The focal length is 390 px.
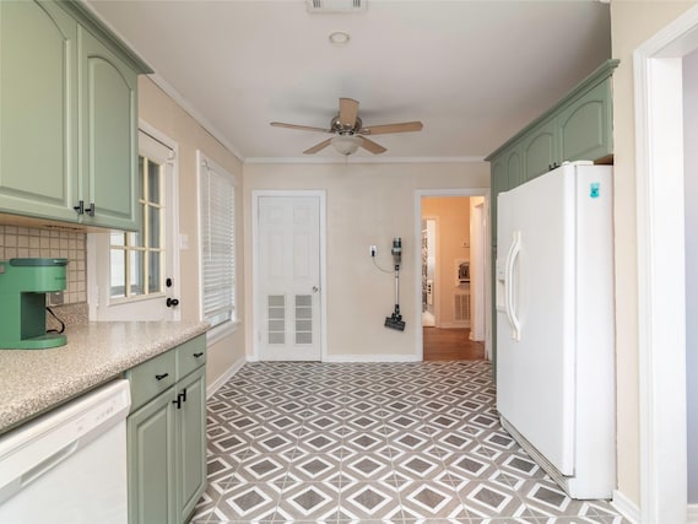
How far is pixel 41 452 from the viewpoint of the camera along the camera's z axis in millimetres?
928

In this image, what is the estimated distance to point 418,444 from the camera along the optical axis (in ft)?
8.53

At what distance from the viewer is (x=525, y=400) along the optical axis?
2.35 meters

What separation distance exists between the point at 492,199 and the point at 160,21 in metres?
2.97

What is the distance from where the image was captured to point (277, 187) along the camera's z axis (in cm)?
480

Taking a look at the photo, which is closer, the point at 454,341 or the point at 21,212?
the point at 21,212

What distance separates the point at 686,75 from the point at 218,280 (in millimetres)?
3710

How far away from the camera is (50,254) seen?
1.82 meters

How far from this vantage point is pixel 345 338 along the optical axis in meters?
4.83

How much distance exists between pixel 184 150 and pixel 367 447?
2603mm

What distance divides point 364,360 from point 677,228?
3.65m

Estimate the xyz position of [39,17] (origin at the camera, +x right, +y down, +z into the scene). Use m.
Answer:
(-1.04, -0.82, 1.32)

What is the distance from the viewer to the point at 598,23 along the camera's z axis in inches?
81.9

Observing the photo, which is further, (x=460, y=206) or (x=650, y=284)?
(x=460, y=206)

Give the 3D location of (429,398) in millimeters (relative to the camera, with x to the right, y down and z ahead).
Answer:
(728, 1222, 3491)

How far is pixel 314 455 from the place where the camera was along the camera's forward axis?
2.46 meters

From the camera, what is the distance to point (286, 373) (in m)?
4.30

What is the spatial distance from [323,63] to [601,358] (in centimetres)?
232

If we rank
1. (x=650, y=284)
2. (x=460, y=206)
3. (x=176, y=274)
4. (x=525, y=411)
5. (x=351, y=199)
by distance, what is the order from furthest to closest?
(x=460, y=206), (x=351, y=199), (x=176, y=274), (x=525, y=411), (x=650, y=284)

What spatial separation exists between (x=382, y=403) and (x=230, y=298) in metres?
1.99

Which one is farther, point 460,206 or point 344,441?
point 460,206

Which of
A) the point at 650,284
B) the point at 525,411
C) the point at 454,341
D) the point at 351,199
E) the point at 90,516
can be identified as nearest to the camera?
the point at 90,516

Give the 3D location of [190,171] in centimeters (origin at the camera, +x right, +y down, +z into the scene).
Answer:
(-131, -75, 324)
